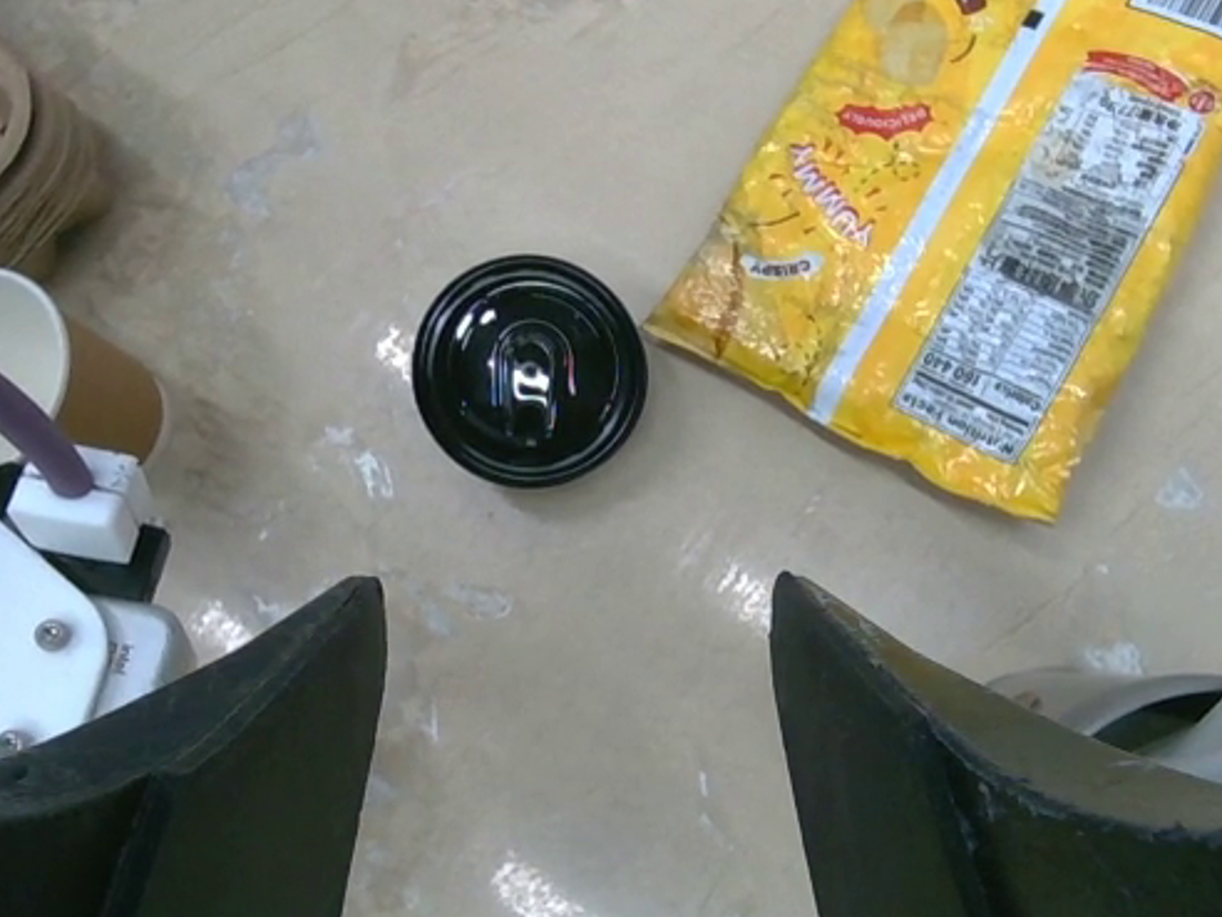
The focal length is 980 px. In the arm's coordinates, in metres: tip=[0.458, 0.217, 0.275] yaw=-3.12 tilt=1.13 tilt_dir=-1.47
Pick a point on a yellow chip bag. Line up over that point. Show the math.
Yellow chip bag: pixel (937, 259)
Spot straight below the gripper: (695, 674)
Offset right in the image ~ 0.101 m
Offset up in the image ~ 0.154 m
Image right, in the arm's axes = (cos(yaw), sin(yaw)) = (cos(-3.12), sin(-3.12)) = (-1.000, -0.022)
Image up, in the arm's axes = (-sin(yaw), cos(yaw)) = (0.022, -1.000)
Move = offset right * image right + offset up * image up = 0.101 * (-1.000, -0.022) + 0.154 * (0.022, -1.000) = (-0.098, -0.156) m
Goal = tip + move = (0.458, 0.217) + (-0.098, -0.156) = (0.360, 0.061) m
Distance to move = sqrt((-0.098)**2 + (-0.156)**2) = 0.184 m
Already lined up (within 0.02 m)? 0.184 >= 0.02, so no
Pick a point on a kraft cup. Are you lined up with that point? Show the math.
Kraft cup: pixel (85, 383)
Spot straight below the gripper: (695, 674)
Offset right in the image ~ -0.231 m
Offset up in the image ~ 0.111 m
Image right, in the arm's axes = (cos(yaw), sin(yaw)) = (cos(-3.12), sin(-3.12)) = (-1.000, -0.022)
Image up, in the arm's axes = (-sin(yaw), cos(yaw)) = (0.022, -1.000)
Move = offset right * image right + offset up * image up = -0.231 * (-1.000, -0.022) + 0.111 * (0.022, -1.000) = (0.233, -0.106) m
Goal = tip + move = (0.458, 0.217) + (0.233, -0.106) = (0.691, 0.111) m
Distance to move = sqrt(0.233**2 + (-0.106)**2) = 0.256 m
Lined up (within 0.02 m)? 0.256 >= 0.02, so no
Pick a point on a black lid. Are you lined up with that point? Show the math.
Black lid: pixel (527, 346)
Spot straight below the gripper: (695, 674)
Offset right in the image ~ -0.058 m
Offset up in the image ~ 0.125 m
Image right, in the arm's axes = (cos(yaw), sin(yaw)) = (cos(-3.12), sin(-3.12)) = (-1.000, -0.022)
Image up, in the arm's axes = (-sin(yaw), cos(yaw)) = (0.022, -1.000)
Move = offset right * image right + offset up * image up = -0.058 * (-1.000, -0.022) + 0.125 * (0.022, -1.000) = (0.061, -0.124) m
Goal = tip + move = (0.458, 0.217) + (0.061, -0.124) = (0.519, 0.093) m
Distance to move = sqrt(0.061**2 + (-0.124)**2) = 0.138 m
Lined up (within 0.02 m)? 0.138 >= 0.02, so no
